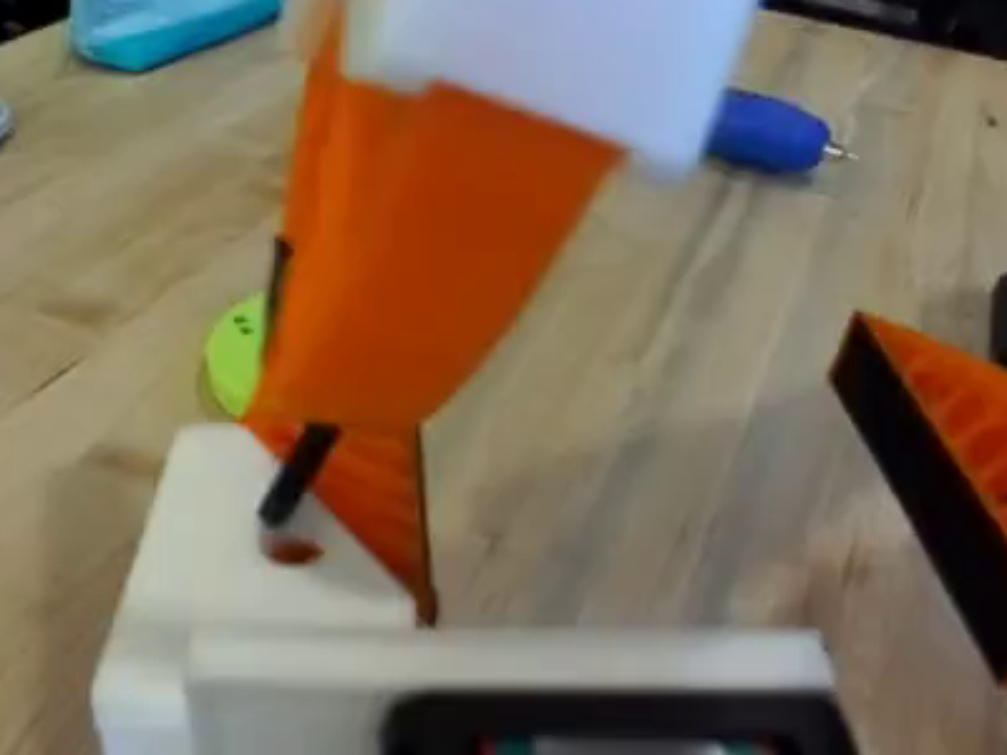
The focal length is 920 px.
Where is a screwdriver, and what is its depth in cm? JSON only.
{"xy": [771, 137], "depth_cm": 58.4}
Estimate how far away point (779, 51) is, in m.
0.790
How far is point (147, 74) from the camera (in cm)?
67.7
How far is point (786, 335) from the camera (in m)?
0.472
